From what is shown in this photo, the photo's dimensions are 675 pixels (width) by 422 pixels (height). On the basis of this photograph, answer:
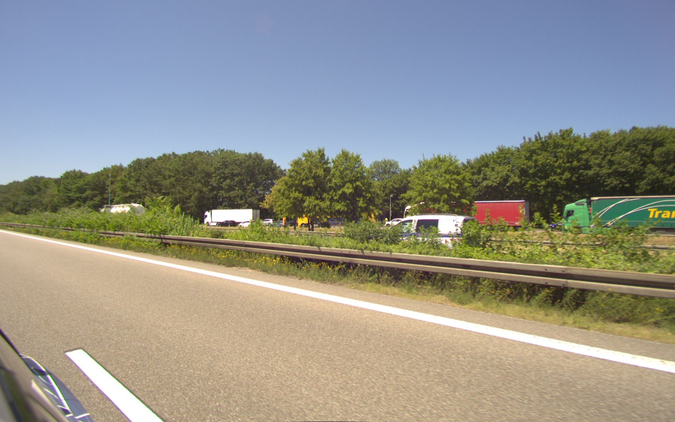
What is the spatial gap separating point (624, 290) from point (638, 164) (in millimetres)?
52006

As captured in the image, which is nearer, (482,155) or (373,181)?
(373,181)

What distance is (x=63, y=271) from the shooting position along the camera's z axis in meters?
9.35

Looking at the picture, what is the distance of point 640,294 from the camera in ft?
15.2

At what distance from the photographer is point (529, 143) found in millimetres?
53240

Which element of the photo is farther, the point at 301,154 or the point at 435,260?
the point at 301,154

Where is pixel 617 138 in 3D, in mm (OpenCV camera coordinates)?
(37595, -9188, 46225)

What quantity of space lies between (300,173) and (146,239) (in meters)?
28.3

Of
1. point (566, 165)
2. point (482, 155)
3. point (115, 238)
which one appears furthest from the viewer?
point (482, 155)

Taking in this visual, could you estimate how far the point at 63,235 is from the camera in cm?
2209

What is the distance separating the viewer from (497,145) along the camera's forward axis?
191 ft

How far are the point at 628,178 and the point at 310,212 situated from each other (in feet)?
133

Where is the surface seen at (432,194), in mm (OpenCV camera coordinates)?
(9809, -1488, 34442)

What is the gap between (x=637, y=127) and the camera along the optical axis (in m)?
47.2

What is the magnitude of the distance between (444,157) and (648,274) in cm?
3510

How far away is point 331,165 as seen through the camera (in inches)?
1817

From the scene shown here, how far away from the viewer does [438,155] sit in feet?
129

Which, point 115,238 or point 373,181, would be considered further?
point 373,181

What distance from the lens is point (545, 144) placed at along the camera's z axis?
167 feet

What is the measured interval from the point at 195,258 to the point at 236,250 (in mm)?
1676

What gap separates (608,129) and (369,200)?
3595cm

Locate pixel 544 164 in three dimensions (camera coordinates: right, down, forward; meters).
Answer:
(30.11, -6.24, 49.67)

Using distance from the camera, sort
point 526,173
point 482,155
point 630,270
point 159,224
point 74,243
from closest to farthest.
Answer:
point 630,270, point 159,224, point 74,243, point 526,173, point 482,155
